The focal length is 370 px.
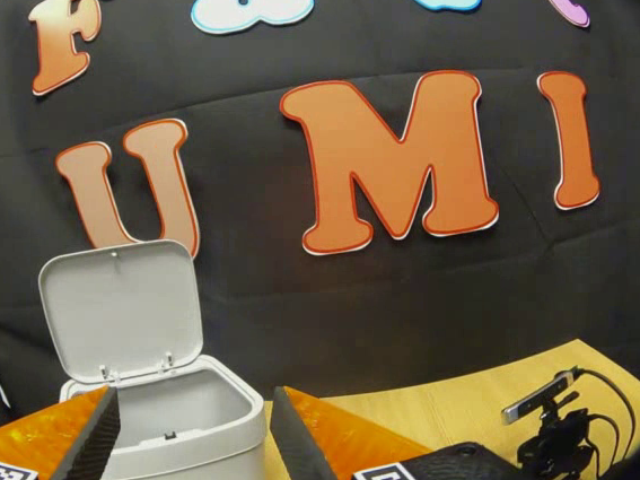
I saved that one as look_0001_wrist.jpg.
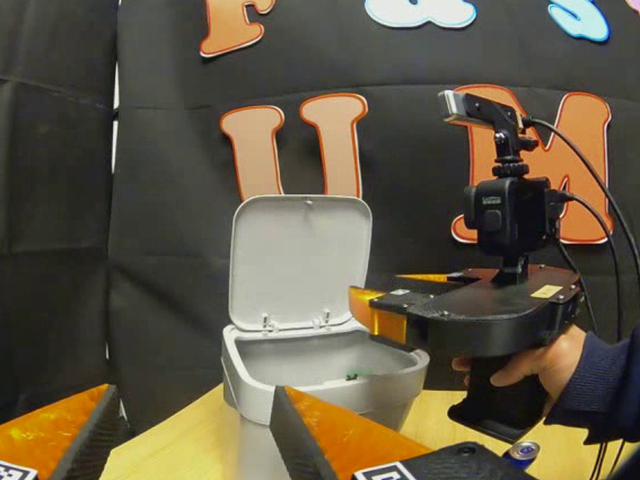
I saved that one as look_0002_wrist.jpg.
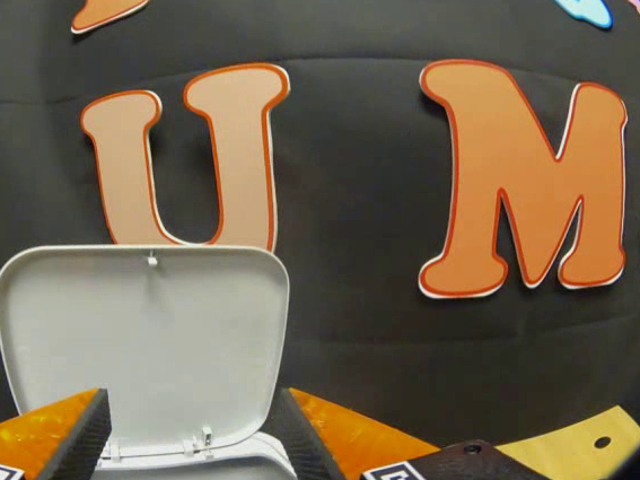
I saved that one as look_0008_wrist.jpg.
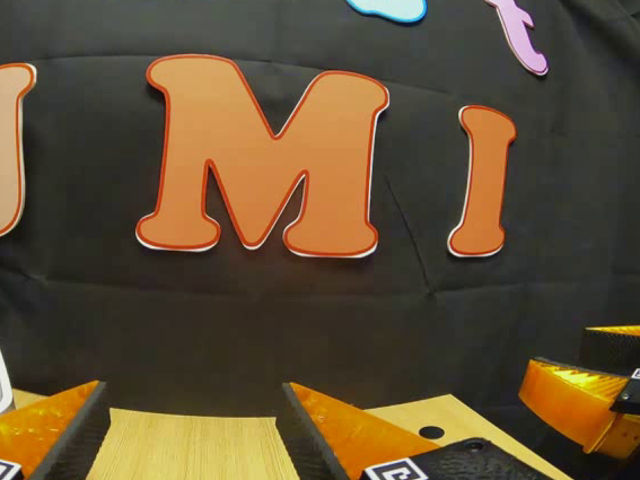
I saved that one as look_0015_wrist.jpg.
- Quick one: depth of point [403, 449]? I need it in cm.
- 9.1 cm.
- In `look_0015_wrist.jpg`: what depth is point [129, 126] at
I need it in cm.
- 43.9 cm.
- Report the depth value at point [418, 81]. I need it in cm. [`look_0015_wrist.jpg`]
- 56.0 cm.
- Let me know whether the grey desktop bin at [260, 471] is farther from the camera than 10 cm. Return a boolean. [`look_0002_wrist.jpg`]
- True
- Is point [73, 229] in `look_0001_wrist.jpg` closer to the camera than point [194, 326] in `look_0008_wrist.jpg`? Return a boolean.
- False
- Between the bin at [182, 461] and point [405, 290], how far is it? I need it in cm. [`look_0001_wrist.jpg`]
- 51.4 cm.
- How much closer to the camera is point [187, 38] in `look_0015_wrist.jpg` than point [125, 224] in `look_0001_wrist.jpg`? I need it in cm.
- 18.3 cm.
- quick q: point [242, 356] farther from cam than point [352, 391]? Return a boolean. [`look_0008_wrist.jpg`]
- False
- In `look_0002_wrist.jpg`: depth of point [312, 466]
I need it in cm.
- 9.3 cm.
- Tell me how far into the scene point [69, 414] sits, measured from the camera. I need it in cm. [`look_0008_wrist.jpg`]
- 9.5 cm.
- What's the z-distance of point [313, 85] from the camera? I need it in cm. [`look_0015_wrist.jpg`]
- 51.2 cm.
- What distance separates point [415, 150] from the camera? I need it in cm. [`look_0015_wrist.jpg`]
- 57.4 cm.
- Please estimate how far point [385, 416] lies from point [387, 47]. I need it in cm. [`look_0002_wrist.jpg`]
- 74.0 cm.
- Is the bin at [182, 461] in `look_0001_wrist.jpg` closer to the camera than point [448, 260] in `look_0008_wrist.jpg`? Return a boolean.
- True
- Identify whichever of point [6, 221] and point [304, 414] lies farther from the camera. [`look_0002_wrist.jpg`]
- Point [6, 221].
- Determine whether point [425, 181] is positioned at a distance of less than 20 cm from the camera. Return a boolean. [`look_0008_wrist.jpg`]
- False
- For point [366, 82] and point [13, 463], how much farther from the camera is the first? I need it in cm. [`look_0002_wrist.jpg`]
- 63.6 cm.
